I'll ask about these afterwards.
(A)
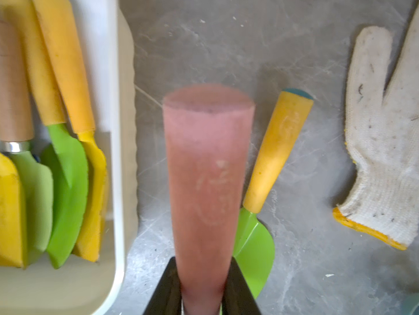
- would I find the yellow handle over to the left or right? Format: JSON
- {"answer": "right"}
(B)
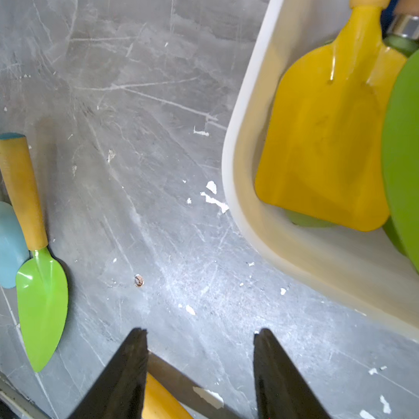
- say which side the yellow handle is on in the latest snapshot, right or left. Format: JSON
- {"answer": "left"}
